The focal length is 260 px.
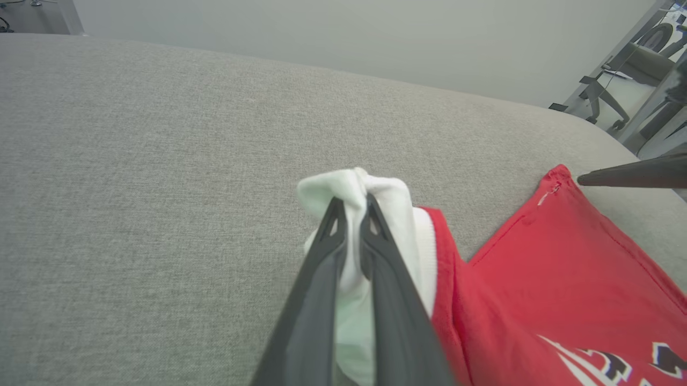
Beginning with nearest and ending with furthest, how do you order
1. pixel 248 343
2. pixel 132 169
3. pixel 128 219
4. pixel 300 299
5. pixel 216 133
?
pixel 300 299
pixel 248 343
pixel 128 219
pixel 132 169
pixel 216 133

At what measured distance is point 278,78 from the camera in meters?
0.30

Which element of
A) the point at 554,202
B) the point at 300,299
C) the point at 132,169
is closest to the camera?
the point at 300,299

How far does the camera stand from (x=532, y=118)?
424mm

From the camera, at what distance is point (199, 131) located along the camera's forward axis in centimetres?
21.1

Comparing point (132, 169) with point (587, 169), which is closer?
point (132, 169)

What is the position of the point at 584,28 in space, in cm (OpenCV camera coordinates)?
(56.1, -36.1, 57.1)

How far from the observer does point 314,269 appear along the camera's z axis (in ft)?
0.23

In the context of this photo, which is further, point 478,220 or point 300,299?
point 478,220

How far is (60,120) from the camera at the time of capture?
0.19 m

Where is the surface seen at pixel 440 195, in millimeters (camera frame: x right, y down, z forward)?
(86, 10, 228)

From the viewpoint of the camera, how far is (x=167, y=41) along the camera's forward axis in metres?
0.51

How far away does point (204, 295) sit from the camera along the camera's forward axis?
0.457 feet

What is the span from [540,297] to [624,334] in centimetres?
6.8

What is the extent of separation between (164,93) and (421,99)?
0.30m

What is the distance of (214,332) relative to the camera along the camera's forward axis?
13.1cm

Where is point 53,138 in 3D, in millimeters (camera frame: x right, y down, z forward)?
(-206, -33, 177)

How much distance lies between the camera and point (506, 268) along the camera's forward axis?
19.2 centimetres

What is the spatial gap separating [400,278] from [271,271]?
107 millimetres

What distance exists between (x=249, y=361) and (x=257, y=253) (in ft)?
0.18

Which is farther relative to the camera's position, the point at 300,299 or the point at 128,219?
the point at 128,219

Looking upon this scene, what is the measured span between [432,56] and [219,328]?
64.8cm

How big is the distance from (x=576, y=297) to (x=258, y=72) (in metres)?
0.37
